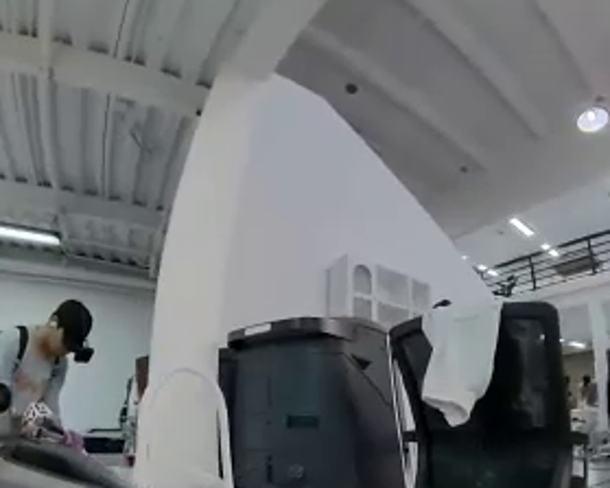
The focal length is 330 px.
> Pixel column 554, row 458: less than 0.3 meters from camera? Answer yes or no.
No.
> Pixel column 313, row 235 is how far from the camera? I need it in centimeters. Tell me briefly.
From where the picture was taken, pixel column 313, row 235 is about 284.7 centimeters away.
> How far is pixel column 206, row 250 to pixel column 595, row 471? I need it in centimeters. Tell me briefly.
Taking depth into account, pixel column 206, row 250 and pixel column 595, row 471 are 325.0 centimeters apart.
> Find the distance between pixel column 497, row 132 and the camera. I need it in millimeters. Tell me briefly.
From the viewpoint of this photo, pixel column 497, row 132 is 5866 millimeters away.
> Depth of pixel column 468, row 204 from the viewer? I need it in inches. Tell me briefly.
The camera sees pixel column 468, row 204 at a depth of 261.2 inches.
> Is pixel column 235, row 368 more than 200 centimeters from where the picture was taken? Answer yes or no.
No.
